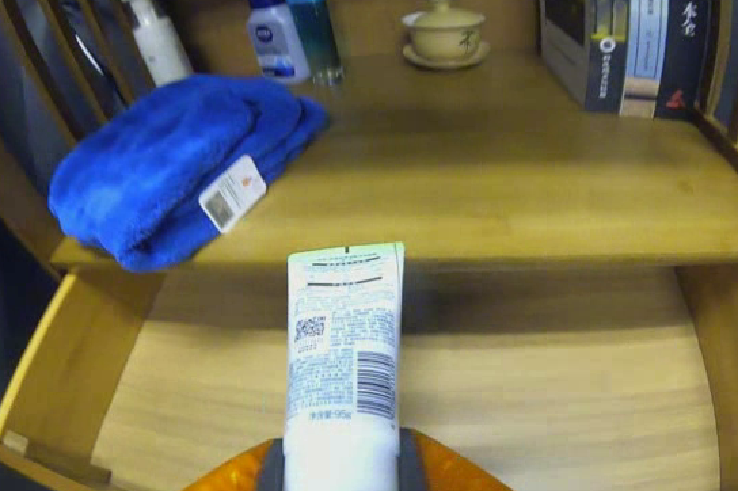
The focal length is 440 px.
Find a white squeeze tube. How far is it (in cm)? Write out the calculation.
Position in the image: (343, 387)
Edges: (287, 390), (398, 391)
Span in the image = √((398 - 287)² + (391 - 390)²) = 111 px
True span ≈ 3.7 cm
Distance = focal length · true span / span in the image = 440 · 3.7 / 111 = 14.7 cm
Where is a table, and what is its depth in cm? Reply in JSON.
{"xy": [520, 170], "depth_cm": 28.3}
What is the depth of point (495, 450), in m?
0.276
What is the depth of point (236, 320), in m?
0.399
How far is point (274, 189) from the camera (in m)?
0.321
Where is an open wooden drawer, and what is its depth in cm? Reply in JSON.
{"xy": [547, 400], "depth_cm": 29.0}
